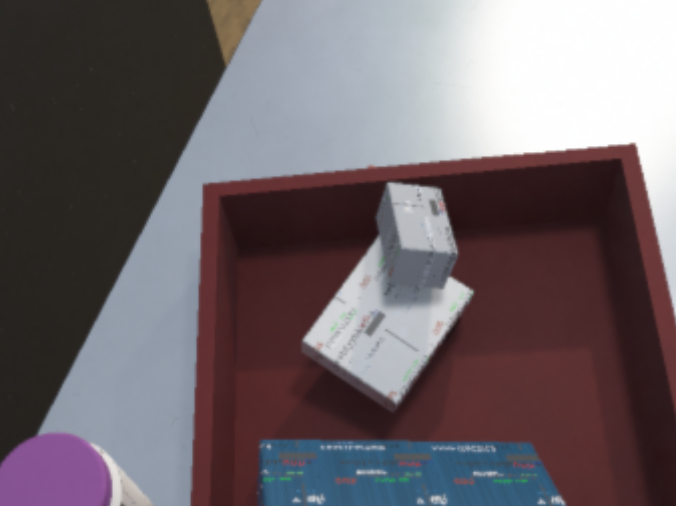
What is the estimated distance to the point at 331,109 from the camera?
2.641ft

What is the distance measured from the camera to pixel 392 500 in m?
0.499

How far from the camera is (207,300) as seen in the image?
63.1 centimetres

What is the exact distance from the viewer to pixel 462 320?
0.685 meters

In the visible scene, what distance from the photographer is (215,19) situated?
2157 mm

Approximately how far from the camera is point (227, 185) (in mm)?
679

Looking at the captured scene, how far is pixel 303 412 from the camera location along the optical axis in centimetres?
65.9

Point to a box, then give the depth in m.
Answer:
(384, 330), 0.630 m
